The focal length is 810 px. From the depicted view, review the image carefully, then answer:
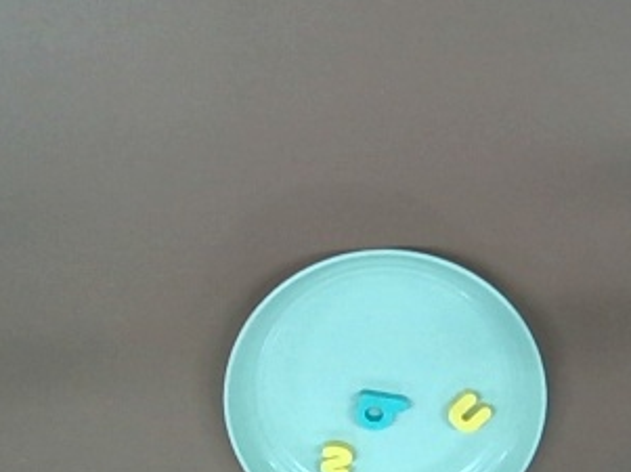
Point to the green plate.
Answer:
(284,368)

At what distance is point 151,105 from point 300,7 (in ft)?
0.341

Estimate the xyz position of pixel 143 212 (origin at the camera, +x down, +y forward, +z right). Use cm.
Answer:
(-1.4, 50.3, -10.2)

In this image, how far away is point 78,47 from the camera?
483 millimetres

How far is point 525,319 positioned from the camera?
1.644 feet

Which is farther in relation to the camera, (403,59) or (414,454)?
(414,454)

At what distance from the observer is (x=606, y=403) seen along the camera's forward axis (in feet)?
1.657

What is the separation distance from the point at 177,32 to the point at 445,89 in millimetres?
156

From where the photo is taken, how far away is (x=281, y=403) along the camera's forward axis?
1.700 feet

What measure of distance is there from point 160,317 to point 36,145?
0.125 meters

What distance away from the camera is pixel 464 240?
0.488 m

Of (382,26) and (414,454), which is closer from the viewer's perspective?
(382,26)

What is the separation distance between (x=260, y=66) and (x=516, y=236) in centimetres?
18.1

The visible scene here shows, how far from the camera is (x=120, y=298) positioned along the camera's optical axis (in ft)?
1.700

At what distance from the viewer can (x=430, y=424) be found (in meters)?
0.514

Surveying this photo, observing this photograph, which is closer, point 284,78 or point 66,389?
point 284,78

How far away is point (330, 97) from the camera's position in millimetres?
476

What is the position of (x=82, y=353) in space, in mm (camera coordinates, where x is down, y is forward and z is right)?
(75, 530, -146)
